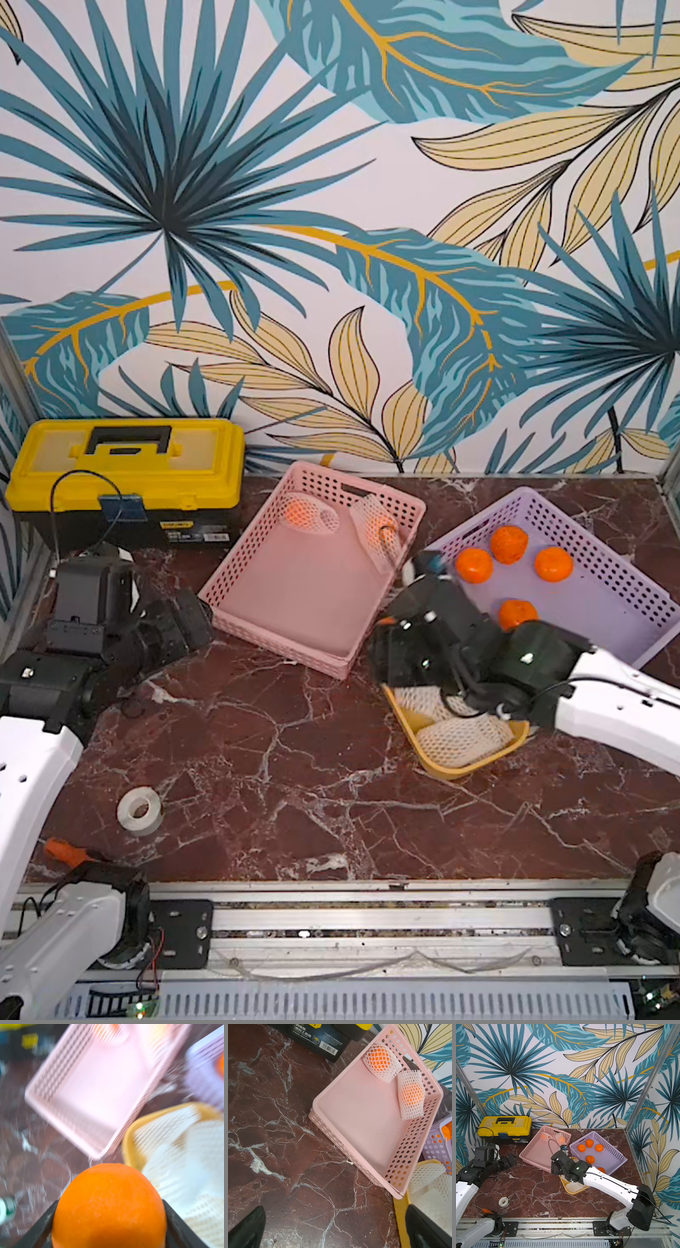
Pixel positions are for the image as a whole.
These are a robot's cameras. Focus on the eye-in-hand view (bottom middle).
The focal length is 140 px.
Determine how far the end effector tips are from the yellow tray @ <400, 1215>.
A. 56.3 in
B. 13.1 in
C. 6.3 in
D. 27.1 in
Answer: B
